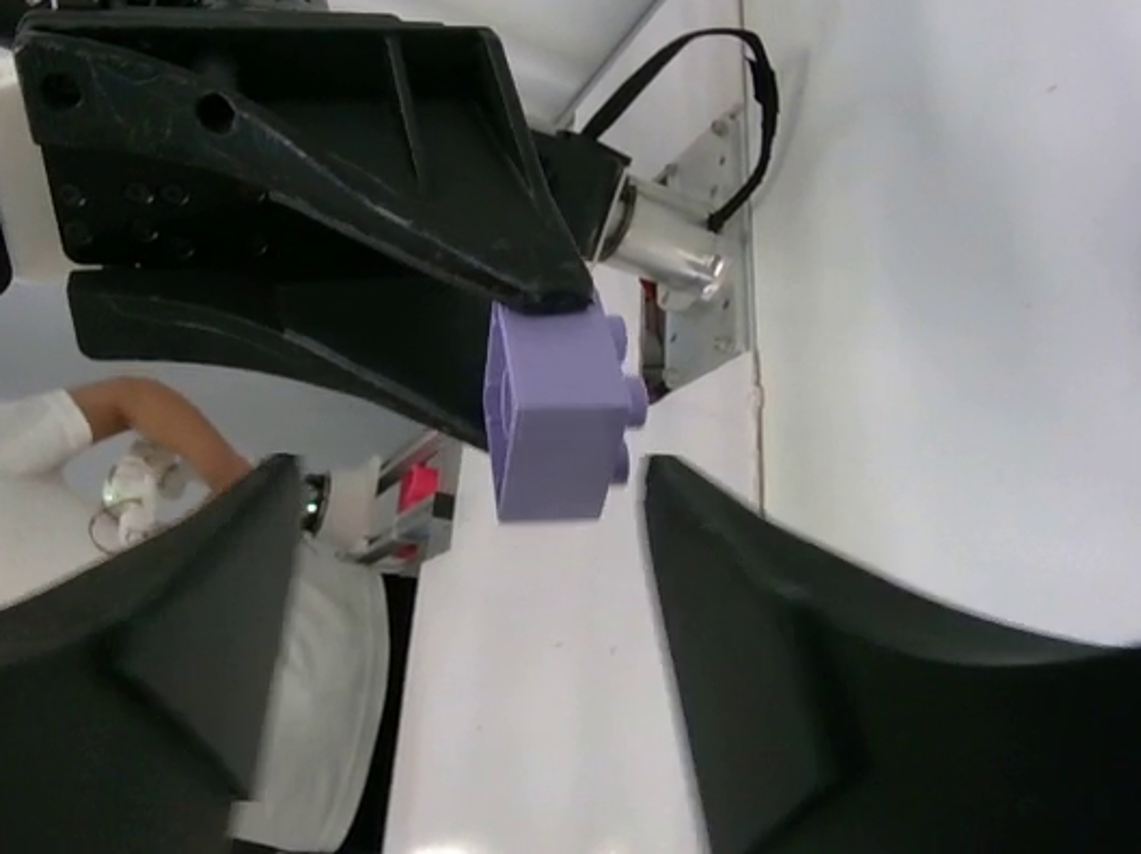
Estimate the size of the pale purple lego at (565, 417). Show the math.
Real size ≈ 3.6 cm
Endpoints: (565, 315), (565, 518)
Apparent size = 518 − 315 = 203 px
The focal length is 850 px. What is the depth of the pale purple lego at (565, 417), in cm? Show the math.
Distance = focal length × real size ÷ apparent size = 850 × 3.6 ÷ 203 = 15.1 cm
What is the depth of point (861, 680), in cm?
6.5
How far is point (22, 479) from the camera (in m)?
1.070
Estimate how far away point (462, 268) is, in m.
0.156
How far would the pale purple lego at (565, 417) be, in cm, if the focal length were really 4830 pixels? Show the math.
Distance = focal length × real size ÷ apparent size = 4830 × 3.6 ÷ 203 = 85.7 cm
